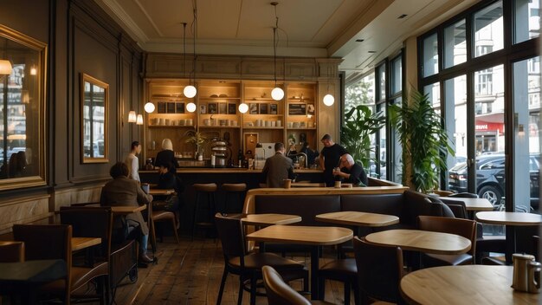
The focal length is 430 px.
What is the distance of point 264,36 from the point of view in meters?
9.35

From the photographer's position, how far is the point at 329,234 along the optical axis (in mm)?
3232

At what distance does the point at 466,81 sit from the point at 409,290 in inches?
231

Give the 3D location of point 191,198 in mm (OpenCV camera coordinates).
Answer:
(-1431, 837, 7852)

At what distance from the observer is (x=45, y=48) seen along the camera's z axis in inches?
183

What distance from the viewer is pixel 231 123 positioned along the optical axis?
9742 millimetres

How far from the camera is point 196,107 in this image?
31.1 feet

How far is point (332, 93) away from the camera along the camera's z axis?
32.1 feet

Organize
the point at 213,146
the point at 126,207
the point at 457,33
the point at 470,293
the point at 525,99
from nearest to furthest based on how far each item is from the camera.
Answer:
the point at 470,293
the point at 126,207
the point at 525,99
the point at 457,33
the point at 213,146

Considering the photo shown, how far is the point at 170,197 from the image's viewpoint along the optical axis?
6.90 m

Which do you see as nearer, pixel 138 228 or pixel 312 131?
pixel 138 228

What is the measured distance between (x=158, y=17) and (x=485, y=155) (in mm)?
6021

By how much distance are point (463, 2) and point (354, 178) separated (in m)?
3.05

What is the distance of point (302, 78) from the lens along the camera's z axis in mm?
9766

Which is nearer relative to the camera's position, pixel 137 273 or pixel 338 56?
pixel 137 273

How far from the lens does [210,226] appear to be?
24.1ft

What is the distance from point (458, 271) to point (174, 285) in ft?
10.9

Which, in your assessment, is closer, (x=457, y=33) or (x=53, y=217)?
(x=53, y=217)

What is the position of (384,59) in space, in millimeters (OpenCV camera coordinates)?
(2724, -2227, 10398)

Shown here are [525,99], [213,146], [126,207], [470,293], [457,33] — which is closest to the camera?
[470,293]

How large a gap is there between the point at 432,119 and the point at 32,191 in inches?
238

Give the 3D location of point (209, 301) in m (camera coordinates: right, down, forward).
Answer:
(-0.58, 1.42, 4.14)

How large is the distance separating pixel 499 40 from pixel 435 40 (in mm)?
2101
